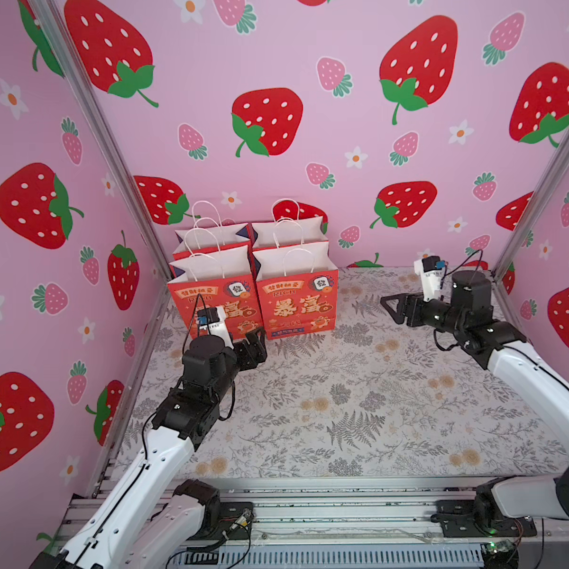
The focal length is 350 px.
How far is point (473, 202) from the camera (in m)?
1.061
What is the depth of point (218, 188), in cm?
102.3
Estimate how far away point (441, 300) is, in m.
0.734
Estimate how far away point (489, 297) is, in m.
0.613
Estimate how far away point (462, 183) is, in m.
1.022
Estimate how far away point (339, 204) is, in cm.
107.7
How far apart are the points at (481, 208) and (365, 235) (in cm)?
36.3
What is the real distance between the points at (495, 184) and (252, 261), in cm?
74.6
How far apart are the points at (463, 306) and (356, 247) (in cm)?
61.2
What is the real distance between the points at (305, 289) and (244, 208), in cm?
36.6
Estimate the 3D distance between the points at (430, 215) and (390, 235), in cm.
13.8
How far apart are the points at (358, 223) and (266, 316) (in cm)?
44.0
